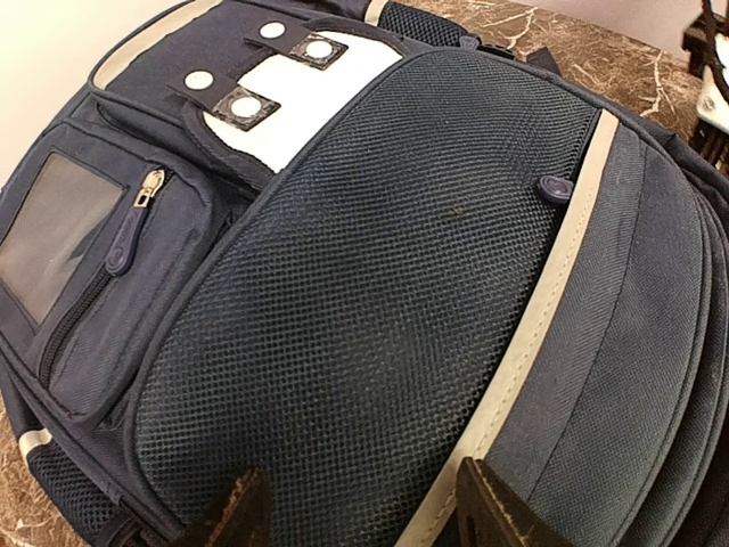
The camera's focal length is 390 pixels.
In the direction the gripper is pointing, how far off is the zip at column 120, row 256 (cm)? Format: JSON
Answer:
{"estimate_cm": 6.9}
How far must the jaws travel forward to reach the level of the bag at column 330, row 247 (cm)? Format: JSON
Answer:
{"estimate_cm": 5.9}
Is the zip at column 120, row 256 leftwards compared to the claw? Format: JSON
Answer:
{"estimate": true}
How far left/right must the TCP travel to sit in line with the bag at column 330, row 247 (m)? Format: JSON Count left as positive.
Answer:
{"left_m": 0.011}
